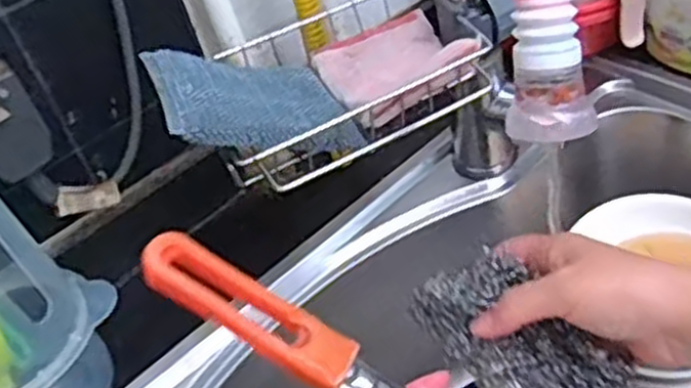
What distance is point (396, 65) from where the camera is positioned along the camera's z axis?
1.759 feet

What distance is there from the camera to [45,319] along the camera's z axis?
0.520 m

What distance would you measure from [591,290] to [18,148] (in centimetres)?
35.0

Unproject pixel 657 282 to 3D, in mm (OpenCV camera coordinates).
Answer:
(149, 43, 366)

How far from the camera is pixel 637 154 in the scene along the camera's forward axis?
0.669 m

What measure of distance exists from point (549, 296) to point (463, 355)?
0.063 meters

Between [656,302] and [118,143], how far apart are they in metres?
0.402

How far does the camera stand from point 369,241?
63.7 centimetres

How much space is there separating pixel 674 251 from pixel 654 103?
12.8cm

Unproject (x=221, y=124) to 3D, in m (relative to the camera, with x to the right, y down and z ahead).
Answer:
(-0.064, -0.040, 0.463)

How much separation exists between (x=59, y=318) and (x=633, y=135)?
448mm

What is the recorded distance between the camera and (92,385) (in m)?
0.577

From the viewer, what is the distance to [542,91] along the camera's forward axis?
1.106 ft

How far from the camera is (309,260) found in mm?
634

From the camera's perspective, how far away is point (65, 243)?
2.049ft

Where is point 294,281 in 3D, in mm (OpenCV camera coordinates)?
(-33, 63, 627)

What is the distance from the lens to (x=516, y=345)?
1.391ft
